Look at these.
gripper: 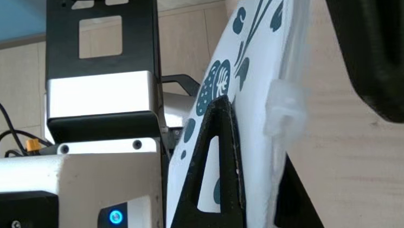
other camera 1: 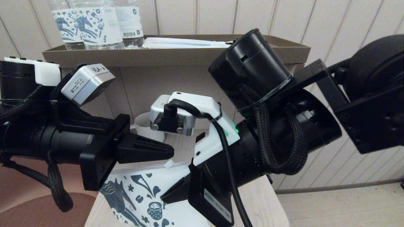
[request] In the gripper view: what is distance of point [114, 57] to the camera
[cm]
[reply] ~46.5 centimetres.
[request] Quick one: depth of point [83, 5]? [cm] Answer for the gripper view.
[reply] ~49.4 centimetres.
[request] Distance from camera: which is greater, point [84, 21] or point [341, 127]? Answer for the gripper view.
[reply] Point [84, 21].
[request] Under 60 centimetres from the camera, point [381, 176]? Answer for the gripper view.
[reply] Yep.
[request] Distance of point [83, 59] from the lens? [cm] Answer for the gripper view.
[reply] ~47.2 centimetres.
